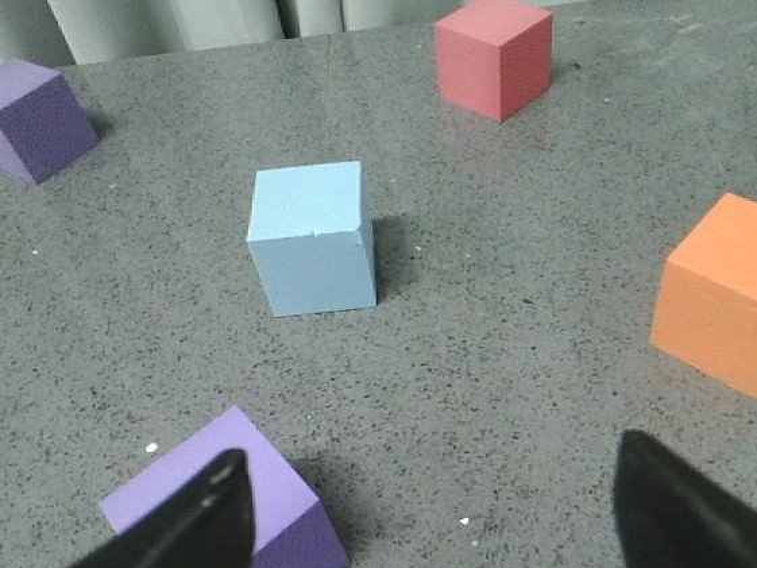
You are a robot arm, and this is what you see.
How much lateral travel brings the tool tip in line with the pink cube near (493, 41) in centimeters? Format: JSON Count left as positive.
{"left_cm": -3.9}
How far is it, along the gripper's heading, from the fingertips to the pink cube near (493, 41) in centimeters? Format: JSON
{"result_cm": 39.7}
